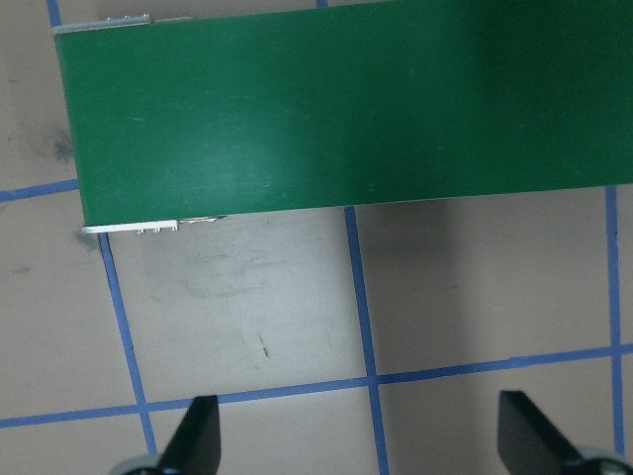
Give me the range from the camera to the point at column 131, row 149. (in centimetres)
36.3

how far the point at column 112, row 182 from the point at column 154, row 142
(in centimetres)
4.8

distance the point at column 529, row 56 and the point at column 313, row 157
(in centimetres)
18.3

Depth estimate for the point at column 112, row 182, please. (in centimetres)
36.8

